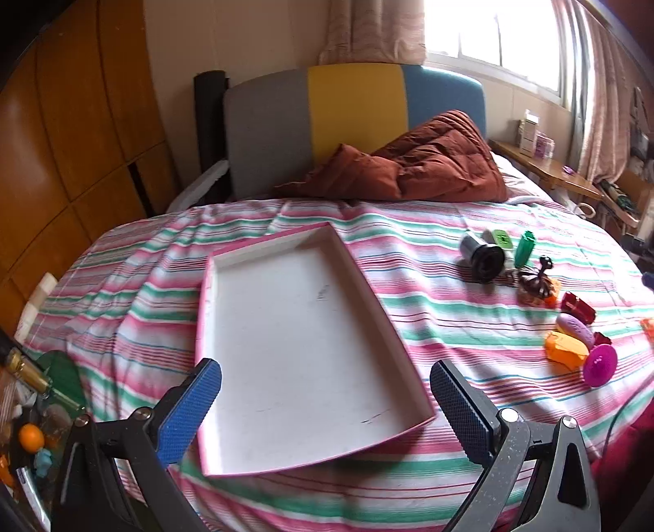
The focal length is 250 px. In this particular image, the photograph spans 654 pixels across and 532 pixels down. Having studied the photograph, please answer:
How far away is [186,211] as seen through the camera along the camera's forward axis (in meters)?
0.538

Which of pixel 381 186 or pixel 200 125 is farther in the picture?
pixel 200 125

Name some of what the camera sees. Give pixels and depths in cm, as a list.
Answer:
- rust-brown quilt (425, 167): 44.0 cm
- bed (408, 228): 39.5 cm
- headboard (351, 110): 78.7 cm

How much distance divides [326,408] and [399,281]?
0.175 metres

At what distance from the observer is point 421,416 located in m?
0.180

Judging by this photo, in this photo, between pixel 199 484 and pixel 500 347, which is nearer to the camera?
pixel 199 484

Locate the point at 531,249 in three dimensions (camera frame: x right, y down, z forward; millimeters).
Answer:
(314, -56, 284)

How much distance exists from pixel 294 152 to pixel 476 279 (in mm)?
867

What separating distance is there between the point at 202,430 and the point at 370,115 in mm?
1032

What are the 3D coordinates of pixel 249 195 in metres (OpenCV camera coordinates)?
(-0.336, -0.402, 1.031)

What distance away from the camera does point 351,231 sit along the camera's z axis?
40.6cm

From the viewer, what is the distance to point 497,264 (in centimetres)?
28.5

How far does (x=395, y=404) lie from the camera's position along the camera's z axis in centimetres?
19.7

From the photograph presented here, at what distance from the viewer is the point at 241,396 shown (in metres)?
0.216

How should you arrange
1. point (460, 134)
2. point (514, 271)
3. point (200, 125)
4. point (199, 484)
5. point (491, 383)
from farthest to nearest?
point (200, 125)
point (460, 134)
point (514, 271)
point (491, 383)
point (199, 484)

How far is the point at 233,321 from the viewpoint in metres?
0.282

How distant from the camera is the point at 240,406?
0.208 m

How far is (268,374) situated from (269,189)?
94.4cm
